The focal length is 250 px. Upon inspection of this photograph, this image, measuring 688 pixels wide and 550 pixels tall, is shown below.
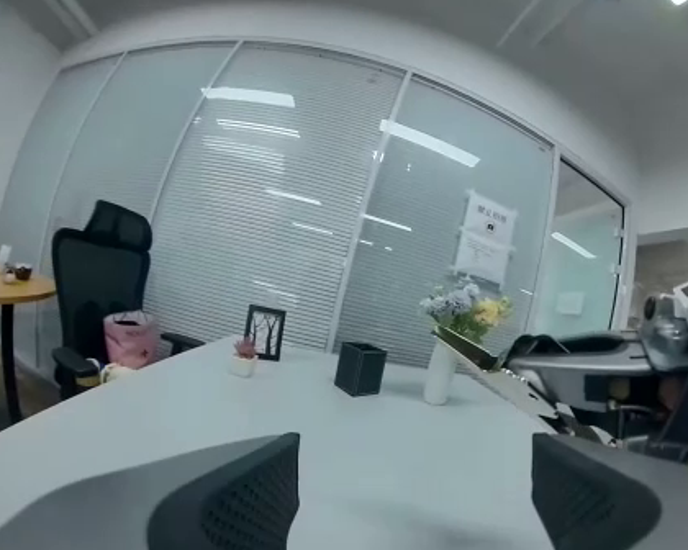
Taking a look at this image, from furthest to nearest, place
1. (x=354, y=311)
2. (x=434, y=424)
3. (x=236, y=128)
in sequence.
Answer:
(x=236, y=128), (x=354, y=311), (x=434, y=424)

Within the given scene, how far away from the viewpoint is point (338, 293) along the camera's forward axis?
1180 mm

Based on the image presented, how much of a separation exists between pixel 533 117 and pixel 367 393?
2002 mm

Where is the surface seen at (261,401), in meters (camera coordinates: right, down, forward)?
(-0.170, 0.235, 0.447)

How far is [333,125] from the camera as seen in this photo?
50.20 inches

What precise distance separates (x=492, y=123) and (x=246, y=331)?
1.717 metres

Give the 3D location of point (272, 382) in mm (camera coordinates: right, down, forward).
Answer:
(-177, 244, 560)

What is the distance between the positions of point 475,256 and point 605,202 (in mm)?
1464

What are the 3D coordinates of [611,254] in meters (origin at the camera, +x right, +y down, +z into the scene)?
(2.079, -0.281, 1.266)

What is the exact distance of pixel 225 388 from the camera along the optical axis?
0.470 meters

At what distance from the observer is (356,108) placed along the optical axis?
1.288m

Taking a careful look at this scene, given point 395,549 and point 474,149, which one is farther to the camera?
point 474,149

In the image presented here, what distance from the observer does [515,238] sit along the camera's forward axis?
120.9cm

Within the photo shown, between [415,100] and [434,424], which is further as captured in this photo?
[415,100]

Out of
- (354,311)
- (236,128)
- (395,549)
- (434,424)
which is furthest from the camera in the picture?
(236,128)

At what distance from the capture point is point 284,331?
1.174 meters

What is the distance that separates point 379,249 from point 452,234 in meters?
0.400

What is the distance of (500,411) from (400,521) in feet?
1.747

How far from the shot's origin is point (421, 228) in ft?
4.007

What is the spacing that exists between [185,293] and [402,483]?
1.296 meters

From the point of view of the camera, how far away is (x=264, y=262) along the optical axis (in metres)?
1.209

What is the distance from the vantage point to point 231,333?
3.870ft

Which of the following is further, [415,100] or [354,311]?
[415,100]
